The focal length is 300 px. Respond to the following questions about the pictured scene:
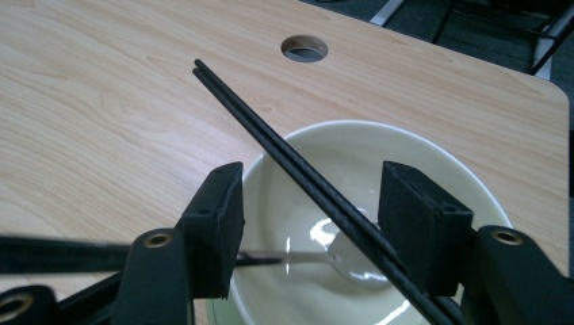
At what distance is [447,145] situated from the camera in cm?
24.1

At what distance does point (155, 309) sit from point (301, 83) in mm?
252

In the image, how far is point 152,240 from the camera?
65 mm

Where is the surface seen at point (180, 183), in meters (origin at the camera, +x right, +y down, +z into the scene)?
(-0.076, 0.015, 0.210)

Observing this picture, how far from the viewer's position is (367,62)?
29.8 cm

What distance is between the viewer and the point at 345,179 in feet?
0.565

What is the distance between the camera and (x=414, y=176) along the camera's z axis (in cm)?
8.6

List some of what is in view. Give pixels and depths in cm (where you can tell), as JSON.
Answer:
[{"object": "pale bowl", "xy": [352, 178], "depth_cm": 17.1}, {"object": "metal spoon", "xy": [341, 262]}]

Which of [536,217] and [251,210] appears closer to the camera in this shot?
[251,210]

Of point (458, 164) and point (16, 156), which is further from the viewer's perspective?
point (16, 156)

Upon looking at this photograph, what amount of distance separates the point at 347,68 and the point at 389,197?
0.747ft

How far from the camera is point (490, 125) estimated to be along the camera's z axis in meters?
0.256

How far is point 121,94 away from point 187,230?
0.788ft

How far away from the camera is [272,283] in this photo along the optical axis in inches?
5.81

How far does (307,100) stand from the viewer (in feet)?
0.864

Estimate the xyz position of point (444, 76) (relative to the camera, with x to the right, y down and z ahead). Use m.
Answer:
(0.157, -0.085, 0.291)

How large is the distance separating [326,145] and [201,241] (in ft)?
0.337

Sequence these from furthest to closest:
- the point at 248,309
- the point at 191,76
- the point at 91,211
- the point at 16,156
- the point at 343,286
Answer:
1. the point at 191,76
2. the point at 16,156
3. the point at 91,211
4. the point at 343,286
5. the point at 248,309
